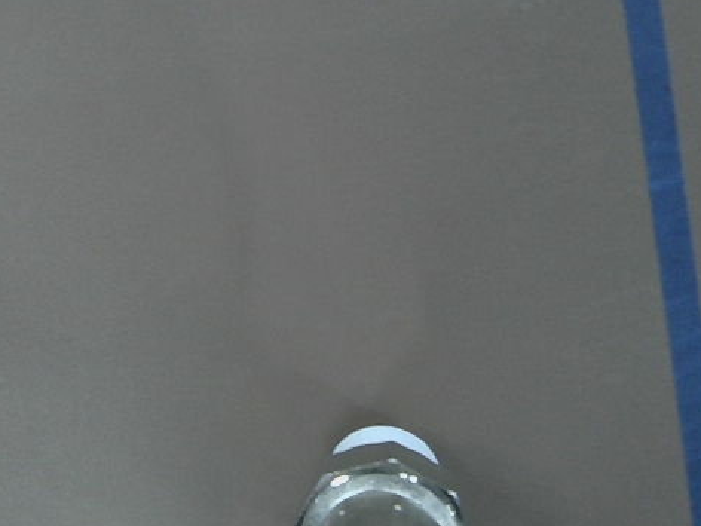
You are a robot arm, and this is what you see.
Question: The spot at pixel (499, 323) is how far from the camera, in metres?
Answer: 0.206 metres or so.

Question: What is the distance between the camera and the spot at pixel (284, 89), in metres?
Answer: Looks like 0.196 metres.

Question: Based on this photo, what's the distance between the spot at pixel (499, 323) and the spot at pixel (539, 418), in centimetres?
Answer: Around 3.1 centimetres, point to point.

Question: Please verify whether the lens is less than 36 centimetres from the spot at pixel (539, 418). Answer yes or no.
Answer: Yes

